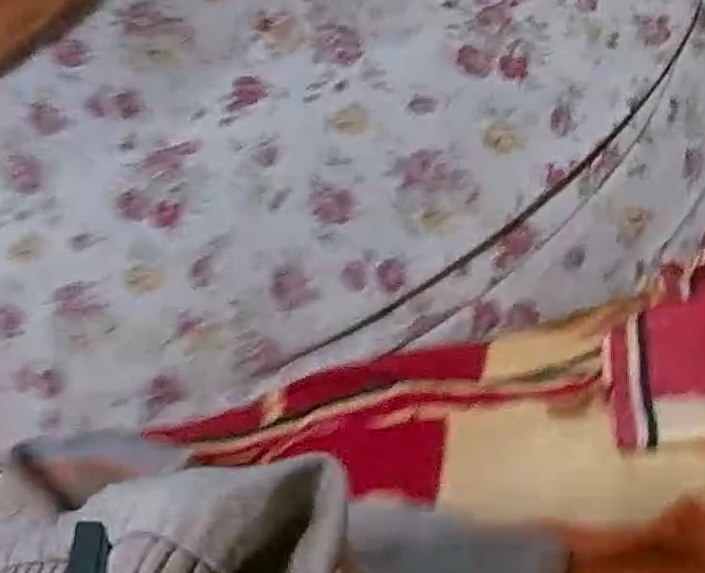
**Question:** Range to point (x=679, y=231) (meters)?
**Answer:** Approximately 0.407 m.

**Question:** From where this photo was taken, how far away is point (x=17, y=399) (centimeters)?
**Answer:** Approximately 45.9 cm.

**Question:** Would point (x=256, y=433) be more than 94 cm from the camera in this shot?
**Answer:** No.

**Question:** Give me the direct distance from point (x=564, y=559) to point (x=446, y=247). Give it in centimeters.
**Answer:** Approximately 21.1 cm.

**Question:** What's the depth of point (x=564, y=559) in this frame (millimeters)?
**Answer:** Approximately 256 mm.

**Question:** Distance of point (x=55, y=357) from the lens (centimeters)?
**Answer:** Approximately 45.2 cm.

